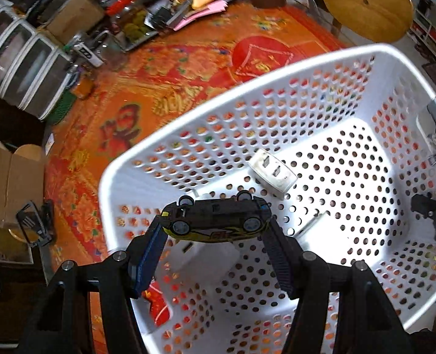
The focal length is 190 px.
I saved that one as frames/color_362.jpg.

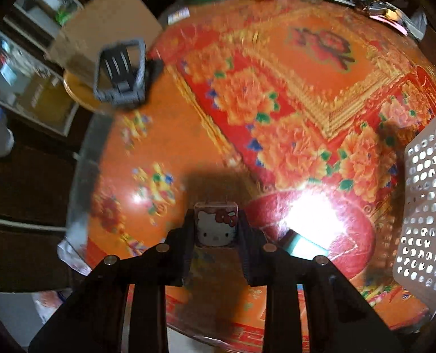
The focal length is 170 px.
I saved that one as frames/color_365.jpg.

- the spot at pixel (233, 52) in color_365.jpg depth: 0.244 m
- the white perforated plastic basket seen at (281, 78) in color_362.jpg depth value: 0.117 m
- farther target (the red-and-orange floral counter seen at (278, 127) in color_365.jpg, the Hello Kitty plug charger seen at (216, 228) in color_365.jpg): The red-and-orange floral counter
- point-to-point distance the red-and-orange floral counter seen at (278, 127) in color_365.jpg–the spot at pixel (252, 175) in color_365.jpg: 0.067 m
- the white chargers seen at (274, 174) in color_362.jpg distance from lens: 0.167 m
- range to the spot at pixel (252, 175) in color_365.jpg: 0.199 m
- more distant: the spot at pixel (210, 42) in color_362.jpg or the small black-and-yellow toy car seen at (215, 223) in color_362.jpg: The spot at pixel (210, 42) in color_362.jpg
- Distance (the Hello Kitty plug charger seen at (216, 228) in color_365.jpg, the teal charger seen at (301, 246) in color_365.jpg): 0.090 m
